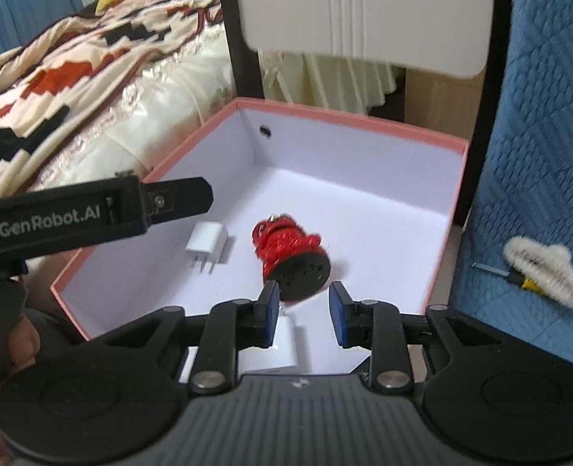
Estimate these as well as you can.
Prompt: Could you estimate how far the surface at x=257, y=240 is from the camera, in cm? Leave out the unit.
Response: 33.6

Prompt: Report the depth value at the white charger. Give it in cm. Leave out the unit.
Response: 37.6

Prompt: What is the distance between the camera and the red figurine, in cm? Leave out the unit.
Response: 29.3

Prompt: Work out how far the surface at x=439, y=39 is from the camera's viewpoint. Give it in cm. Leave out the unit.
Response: 23.1

